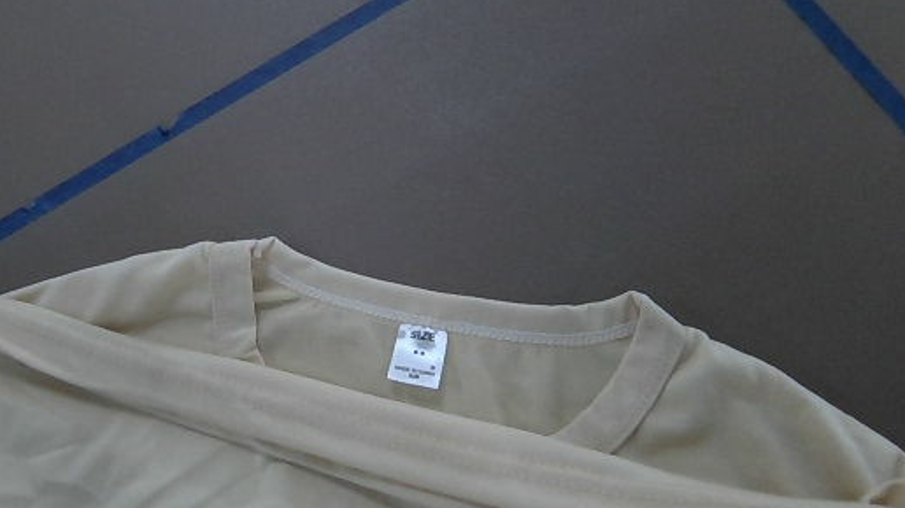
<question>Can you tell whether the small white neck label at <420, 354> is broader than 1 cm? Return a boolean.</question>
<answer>True</answer>
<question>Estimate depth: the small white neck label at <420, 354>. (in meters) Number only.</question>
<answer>0.329</answer>
